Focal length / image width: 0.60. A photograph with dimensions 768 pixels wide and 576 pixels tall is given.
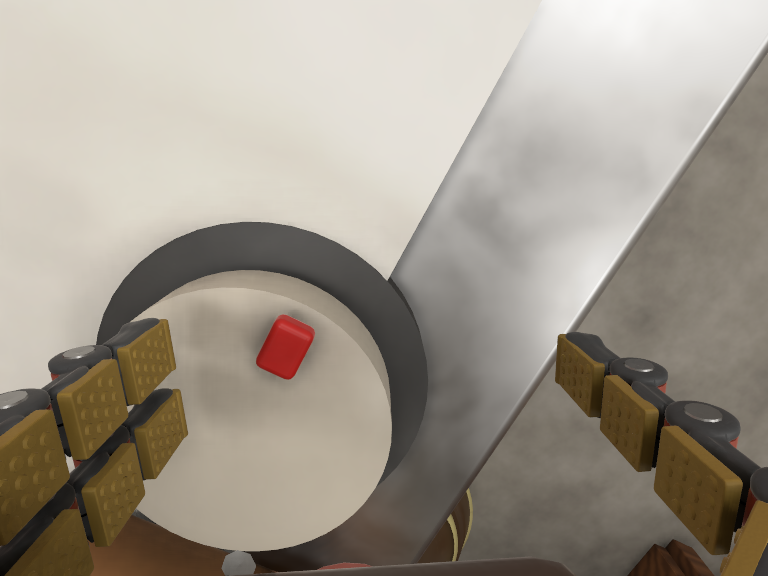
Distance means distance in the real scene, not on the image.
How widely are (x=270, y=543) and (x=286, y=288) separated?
12.1cm

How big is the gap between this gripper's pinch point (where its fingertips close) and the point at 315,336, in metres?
0.03

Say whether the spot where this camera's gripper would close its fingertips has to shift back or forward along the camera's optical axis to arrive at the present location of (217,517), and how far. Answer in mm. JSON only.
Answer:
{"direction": "forward", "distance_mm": 43}

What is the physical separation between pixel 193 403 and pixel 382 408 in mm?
78

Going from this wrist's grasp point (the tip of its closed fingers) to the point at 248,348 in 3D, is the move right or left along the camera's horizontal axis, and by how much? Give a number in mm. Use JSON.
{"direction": "left", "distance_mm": 48}

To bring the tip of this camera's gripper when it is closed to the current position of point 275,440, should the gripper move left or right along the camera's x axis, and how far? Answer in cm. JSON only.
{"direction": "left", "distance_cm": 4.0}

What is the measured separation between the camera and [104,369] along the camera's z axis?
122mm

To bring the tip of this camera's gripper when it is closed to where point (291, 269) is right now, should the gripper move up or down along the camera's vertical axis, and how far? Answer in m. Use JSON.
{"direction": "up", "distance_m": 0.036}

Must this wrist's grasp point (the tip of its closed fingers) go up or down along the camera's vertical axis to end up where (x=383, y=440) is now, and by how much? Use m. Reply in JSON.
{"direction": "down", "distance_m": 0.039}

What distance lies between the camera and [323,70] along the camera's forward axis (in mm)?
202

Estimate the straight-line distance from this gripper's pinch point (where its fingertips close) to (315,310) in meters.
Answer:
0.04

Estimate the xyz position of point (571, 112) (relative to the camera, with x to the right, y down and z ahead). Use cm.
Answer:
(8.8, -8.3, 22.2)

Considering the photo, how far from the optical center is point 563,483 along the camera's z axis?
139.3 cm

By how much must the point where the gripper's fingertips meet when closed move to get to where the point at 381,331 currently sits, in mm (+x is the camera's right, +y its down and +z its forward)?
(4, -6, 65)

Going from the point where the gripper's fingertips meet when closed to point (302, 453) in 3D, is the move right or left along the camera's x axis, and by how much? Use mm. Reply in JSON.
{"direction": "left", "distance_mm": 29}

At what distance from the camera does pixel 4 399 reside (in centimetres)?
10.5

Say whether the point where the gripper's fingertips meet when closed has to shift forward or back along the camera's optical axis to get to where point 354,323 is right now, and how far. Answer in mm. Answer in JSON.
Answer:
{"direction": "forward", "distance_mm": 43}

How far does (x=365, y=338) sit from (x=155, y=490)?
0.11 meters

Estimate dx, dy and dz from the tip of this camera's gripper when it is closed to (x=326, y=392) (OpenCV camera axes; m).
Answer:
(-0.018, 0.015, 0.026)

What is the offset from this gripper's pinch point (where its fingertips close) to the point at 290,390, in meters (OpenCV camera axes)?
(-0.033, 0.014, 0.025)
